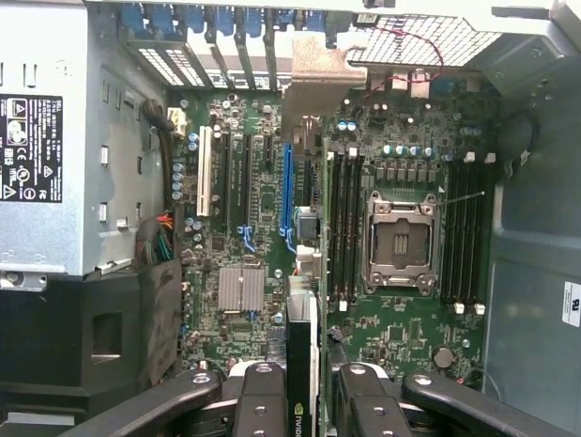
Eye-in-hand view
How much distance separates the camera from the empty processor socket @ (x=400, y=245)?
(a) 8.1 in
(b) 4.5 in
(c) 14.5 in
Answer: c
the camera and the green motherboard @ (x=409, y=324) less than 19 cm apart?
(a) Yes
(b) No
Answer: b
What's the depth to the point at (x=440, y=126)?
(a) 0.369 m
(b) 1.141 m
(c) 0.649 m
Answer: a
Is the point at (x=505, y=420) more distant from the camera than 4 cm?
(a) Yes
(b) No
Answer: a
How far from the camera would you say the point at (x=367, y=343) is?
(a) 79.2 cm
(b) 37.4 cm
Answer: b
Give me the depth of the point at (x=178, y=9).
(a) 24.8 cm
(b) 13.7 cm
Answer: a
